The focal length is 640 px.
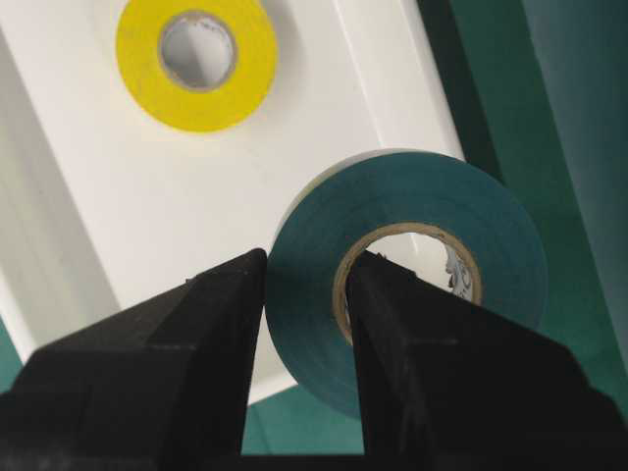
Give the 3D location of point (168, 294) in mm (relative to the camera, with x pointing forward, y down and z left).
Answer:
(116, 9, 26)

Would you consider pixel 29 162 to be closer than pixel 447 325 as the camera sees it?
No

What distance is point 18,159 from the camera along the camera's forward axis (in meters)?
0.301

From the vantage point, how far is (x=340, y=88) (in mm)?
329

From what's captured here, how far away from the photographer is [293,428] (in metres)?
0.347

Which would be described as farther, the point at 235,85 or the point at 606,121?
the point at 606,121

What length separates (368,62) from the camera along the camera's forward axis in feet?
1.071

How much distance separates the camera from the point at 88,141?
30.9cm

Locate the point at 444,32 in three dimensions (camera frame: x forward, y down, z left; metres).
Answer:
(0.337, -0.113, -0.071)

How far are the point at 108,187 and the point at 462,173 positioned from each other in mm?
217

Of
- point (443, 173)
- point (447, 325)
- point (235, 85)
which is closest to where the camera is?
point (447, 325)

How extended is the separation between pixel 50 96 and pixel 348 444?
0.238 m

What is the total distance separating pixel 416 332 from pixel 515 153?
11.12 inches

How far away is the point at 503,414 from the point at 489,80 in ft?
0.976

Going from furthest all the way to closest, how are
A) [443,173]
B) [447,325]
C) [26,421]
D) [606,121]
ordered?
[606,121]
[443,173]
[447,325]
[26,421]

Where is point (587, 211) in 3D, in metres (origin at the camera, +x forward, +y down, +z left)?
(0.366, -0.020, -0.159)

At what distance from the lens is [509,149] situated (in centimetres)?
35.2

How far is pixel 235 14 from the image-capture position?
0.973 ft

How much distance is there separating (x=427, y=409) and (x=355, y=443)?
0.951 feet

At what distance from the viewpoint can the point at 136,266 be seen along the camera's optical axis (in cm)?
32.1

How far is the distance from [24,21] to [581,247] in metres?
0.317

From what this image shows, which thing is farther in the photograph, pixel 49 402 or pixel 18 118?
pixel 18 118

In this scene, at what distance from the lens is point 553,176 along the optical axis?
359 mm
